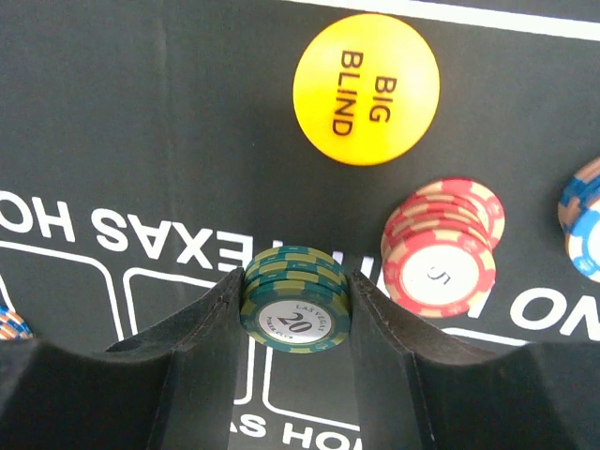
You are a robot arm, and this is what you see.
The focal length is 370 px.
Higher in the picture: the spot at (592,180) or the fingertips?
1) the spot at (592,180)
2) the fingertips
1

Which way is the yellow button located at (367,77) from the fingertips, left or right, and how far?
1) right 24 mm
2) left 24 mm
1

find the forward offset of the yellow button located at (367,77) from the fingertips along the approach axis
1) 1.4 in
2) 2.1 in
1

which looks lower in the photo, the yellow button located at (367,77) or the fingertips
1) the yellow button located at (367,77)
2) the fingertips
2

